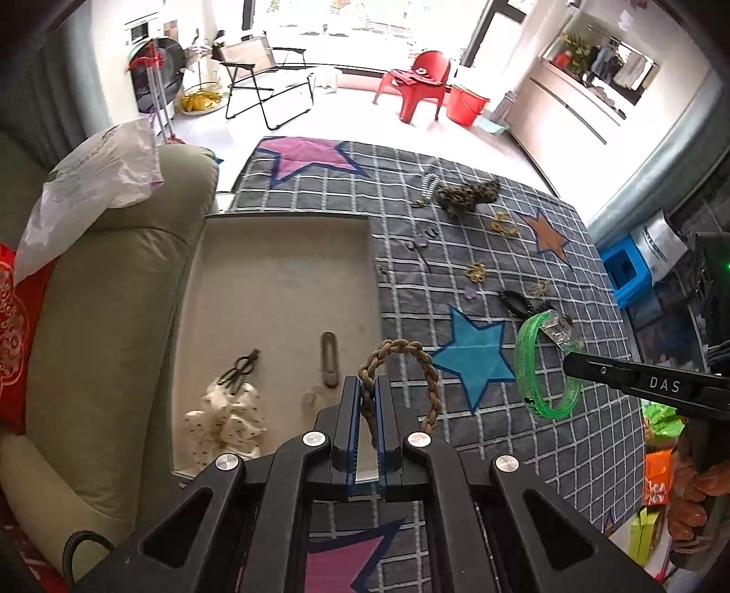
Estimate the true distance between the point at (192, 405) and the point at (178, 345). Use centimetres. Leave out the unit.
6.2
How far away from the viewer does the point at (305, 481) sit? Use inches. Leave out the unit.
2.4
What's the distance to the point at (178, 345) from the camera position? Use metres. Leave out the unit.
0.235
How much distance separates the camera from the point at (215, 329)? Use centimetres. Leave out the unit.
27.2
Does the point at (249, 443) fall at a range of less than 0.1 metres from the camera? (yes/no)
no
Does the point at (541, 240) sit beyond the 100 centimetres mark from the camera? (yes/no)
no
